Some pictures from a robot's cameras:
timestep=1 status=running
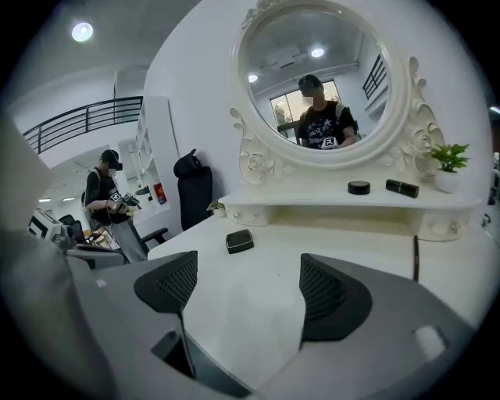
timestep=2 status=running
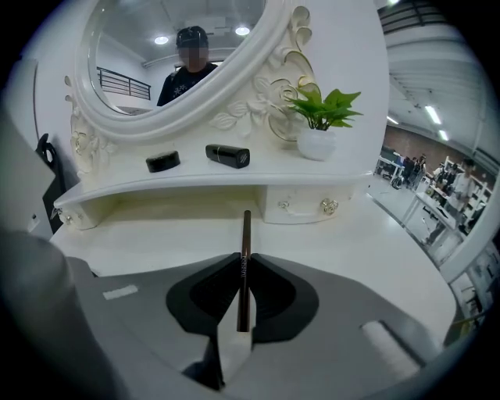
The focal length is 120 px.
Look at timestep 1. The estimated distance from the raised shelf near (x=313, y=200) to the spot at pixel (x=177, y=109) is 1267 mm.
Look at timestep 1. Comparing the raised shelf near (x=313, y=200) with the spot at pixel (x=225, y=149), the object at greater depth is the spot at pixel (x=225, y=149).
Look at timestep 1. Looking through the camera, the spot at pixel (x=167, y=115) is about 918 mm away.
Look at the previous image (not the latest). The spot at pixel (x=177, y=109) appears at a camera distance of 827 mm.
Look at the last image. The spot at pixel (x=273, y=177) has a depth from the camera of 120 mm.
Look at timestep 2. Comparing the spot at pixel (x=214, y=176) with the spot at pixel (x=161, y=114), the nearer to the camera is the spot at pixel (x=214, y=176).
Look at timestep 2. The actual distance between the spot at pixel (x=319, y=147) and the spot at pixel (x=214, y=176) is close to 148 mm.
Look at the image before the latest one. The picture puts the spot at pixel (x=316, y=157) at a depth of 281 mm.
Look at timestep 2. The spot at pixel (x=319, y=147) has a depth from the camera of 146 mm.
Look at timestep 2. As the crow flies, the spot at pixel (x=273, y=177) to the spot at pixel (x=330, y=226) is 140 mm.
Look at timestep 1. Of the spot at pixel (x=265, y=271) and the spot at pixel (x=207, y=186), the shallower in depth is the spot at pixel (x=265, y=271).
